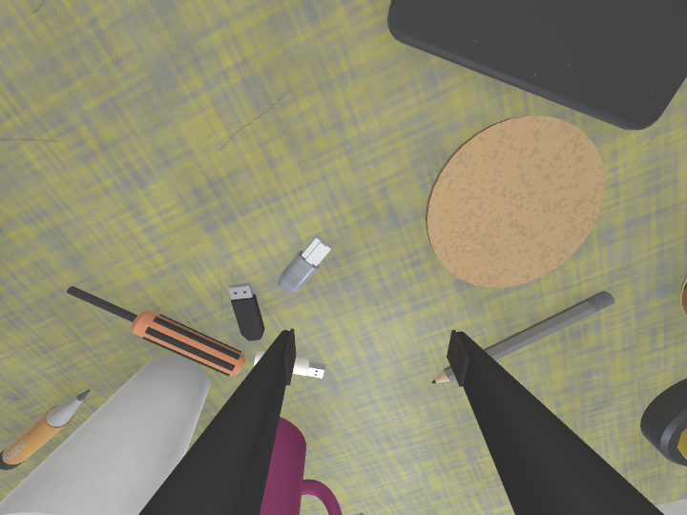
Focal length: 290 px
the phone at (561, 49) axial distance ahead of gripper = 5.8 cm
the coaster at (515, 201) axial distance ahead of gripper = 6.0 cm
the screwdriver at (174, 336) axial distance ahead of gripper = 4.3 cm
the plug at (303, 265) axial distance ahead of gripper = 4.9 cm
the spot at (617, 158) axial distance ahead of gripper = 6.6 cm
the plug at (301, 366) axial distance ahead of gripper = 4.9 cm
